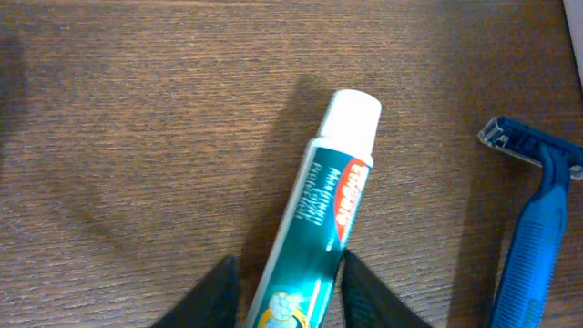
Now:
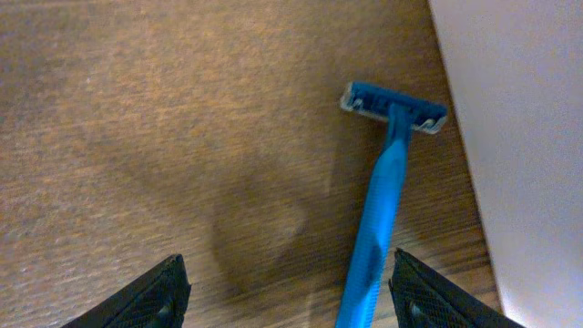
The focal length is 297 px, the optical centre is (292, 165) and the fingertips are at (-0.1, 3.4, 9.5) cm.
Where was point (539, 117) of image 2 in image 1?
out of view
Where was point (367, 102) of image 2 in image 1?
[513, 140]
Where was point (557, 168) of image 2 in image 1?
out of view
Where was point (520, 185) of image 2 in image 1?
out of view
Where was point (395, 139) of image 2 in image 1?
[555, 187]
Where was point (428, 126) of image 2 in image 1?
[575, 172]
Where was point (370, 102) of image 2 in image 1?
[516, 140]
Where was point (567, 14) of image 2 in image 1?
out of view
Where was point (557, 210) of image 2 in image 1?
out of view
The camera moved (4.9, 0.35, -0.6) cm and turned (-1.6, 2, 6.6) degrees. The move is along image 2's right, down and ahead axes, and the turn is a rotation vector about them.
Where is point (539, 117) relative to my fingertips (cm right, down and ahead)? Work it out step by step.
Same point in image 1: out of view, so can't triangulate
Estimated depth ≈ 9.4 cm
Right of the camera = (x − centre x) × depth ÷ focal length = (539 − 292) × 9.4 ÷ 297 = 7.8 cm
Down from the camera = (y − centre y) × depth ÷ focal length = (117 − 165) × 9.4 ÷ 297 = -1.5 cm
From the fingertips = (right, down, depth) − fingertips = (7.8, -1.5, 9.4) − (-0.1, 3.4, 9.5) = (7.9, -4.9, -0.1) cm
Would closing now pinch that exact spot? no
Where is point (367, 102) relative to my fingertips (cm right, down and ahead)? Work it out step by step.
Same point in image 1: (513, 140)
Lens distortion: small
Corrected for the turn = (513, 140) rotated by (1.6, -2, -6.6) degrees = (493, 108)
Shift in x = 493 − 367 = 126 px
Pixels from centre = 493 − 292 = 201 px
Depth = (focal length × move right − pixels from centre × move ahead) ÷ shift = (297 × 4.9 − 201 × (-0.6)) ÷ 126 = (1455.3 − (-120.6)) ÷ 126 = 1575.9 ÷ 126 = 12.5 cm
Right of the camera = (x − centre x) × depth ÷ focal length = (367 − 292) × 12.5 ÷ 297 = 3.2 cm
Down from the camera = (y − centre y) × depth ÷ focal length = (102 − 165) × 12.5 ÷ 297 = -2.7 cm
From the fingertips = (right, down, depth) − fingertips = (3.2, -2.7, 12.5) − (-0.1, 3.4, 9.5) = (3.3, -6.1, 3.0) cm
Would closing now pinch that exact spot? no
